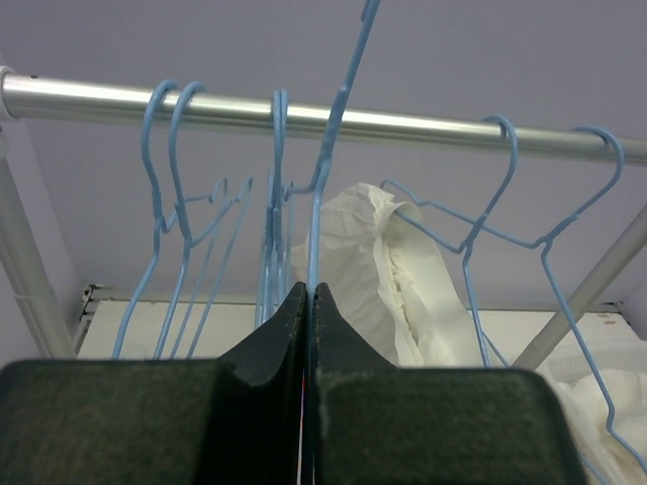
nearest pick (the point at <288, 109>, the point at <77, 42>): The point at <288, 109>.
the point at <531, 30> behind the point at <356, 122> (depth): 26 cm.
depth at the point at <28, 176>: 53 cm.
the point at <77, 42> to the point at <288, 109> dist: 37 cm.
3D dist the point at <356, 122> to the point at <12, 349>: 57 cm.
depth at the point at <65, 334>: 30 cm.
viewer distance to the point at <12, 349>: 52 cm.
